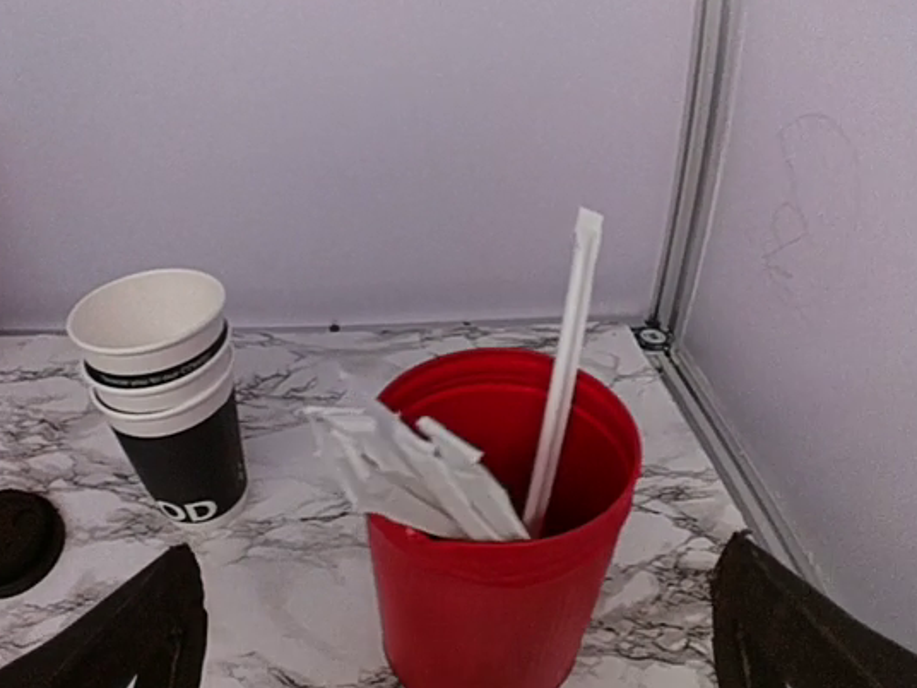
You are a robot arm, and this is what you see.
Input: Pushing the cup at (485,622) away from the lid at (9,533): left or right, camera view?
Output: right
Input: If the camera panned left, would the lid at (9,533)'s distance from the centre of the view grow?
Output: no
